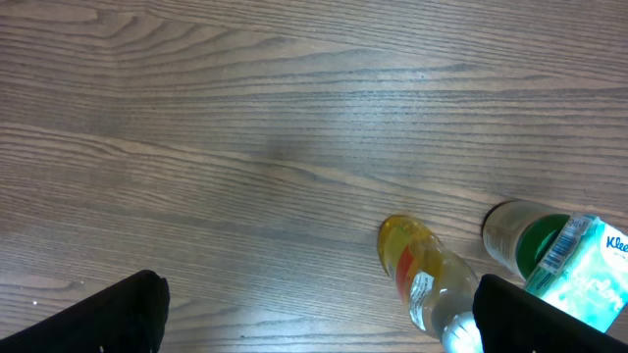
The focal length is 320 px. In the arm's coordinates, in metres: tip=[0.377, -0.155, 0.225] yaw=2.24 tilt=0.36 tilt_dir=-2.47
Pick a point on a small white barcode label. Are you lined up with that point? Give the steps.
Small white barcode label: pixel (561, 250)
Where the gripper would land: (313, 188)
Gap right in the picture: about 0.176 m
Gap up in the picture: about -0.030 m
Picture right, in the arm's axes = (cos(yaw), sin(yaw)) = (cos(2.24), sin(2.24)) = (-0.620, 0.784)
Picture up, in the arm's axes = (-sin(yaw), cos(yaw)) = (-0.784, -0.620)
Move = gap right * picture right + gap up * picture up = 0.176 * (-0.620, 0.784) + (-0.030) * (-0.784, -0.620) = (-0.086, 0.157) m
Target = tip + move = (0.377, -0.155) + (-0.086, 0.157) = (0.291, 0.002) m
Distance to move = sqrt((-0.086)^2 + 0.157^2) = 0.179 m
Lined up (within 0.02 m)? 0.179 >= 0.02, so no
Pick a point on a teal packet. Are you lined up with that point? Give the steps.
Teal packet: pixel (579, 277)
Where the gripper would land: (313, 188)
Gap right in the picture: about 0.182 m
Gap up in the picture: about -0.046 m
Picture right, in the arm's axes = (cos(yaw), sin(yaw)) = (cos(2.24), sin(2.24)) = (-0.620, 0.784)
Picture up, in the arm's axes = (-sin(yaw), cos(yaw)) = (-0.784, -0.620)
Move = gap right * picture right + gap up * picture up = 0.182 * (-0.620, 0.784) + (-0.046) * (-0.784, -0.620) = (-0.077, 0.171) m
Target = tip + move = (0.377, -0.155) + (-0.077, 0.171) = (0.300, 0.016) m
Distance to move = sqrt((-0.077)^2 + 0.171^2) = 0.188 m
Lined up (within 0.02 m)? 0.188 >= 0.02, so no
